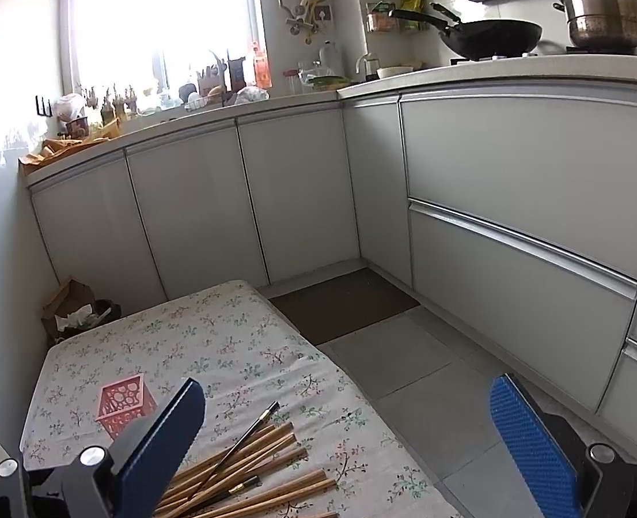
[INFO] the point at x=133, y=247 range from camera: 113.6 centimetres
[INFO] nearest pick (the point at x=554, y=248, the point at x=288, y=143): The point at x=554, y=248
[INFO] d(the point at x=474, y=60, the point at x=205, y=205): 99.5 centimetres
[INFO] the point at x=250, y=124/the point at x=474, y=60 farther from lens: The point at x=250, y=124
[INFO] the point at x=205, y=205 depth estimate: 119.6 centimetres
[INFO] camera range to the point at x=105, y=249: 109.5 centimetres
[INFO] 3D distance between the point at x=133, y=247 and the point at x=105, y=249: 10.9 centimetres
